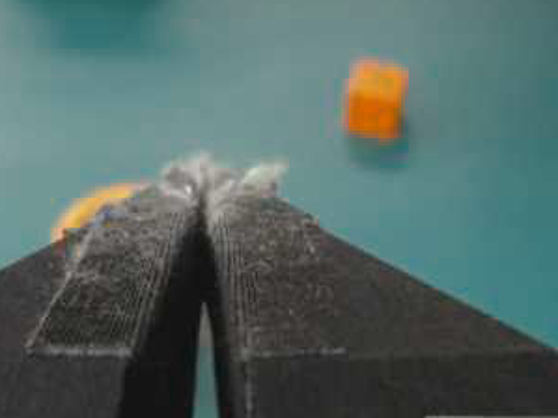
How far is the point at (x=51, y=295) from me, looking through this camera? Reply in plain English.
The point at (x=51, y=295) sits 0.11 metres from the camera.
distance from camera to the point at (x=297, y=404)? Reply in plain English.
In camera coordinates, the point at (x=297, y=404) has a depth of 0.09 metres.
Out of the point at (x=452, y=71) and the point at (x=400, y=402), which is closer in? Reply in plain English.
When the point at (x=452, y=71) and the point at (x=400, y=402) are compared by distance to the camera, the closer is the point at (x=400, y=402).
